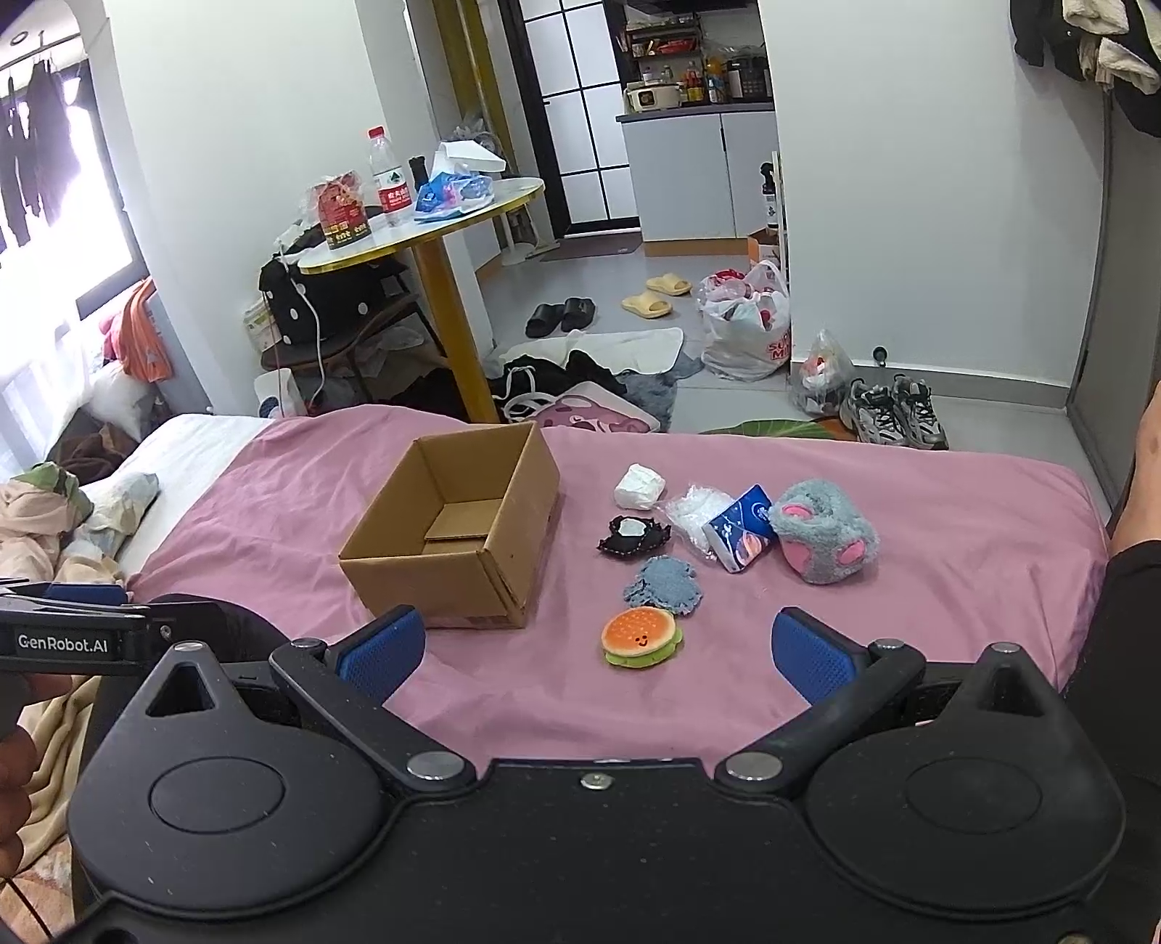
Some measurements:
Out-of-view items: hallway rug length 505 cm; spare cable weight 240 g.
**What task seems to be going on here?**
Packing small items into a box

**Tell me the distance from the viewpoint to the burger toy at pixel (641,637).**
402 mm

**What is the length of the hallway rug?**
The hallway rug is 505 cm long.

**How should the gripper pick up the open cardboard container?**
Grip one of its upright side walls gently so the cardboard doesn't bend or crush.

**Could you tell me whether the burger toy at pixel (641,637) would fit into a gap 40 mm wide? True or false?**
false

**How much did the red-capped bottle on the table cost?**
I can't tell the bottle's price from the photo.

